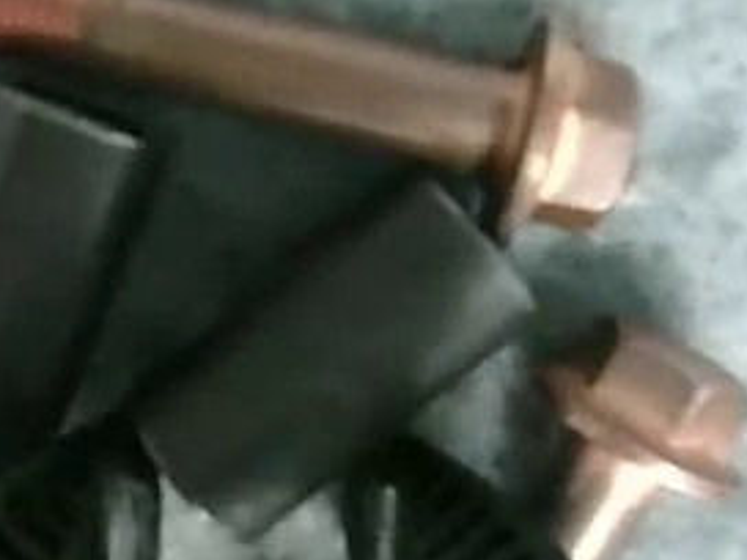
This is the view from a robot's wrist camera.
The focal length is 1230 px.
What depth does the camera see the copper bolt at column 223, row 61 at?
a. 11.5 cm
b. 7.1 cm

a

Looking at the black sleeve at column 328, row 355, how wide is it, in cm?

1.8 cm

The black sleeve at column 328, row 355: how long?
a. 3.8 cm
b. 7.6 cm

a

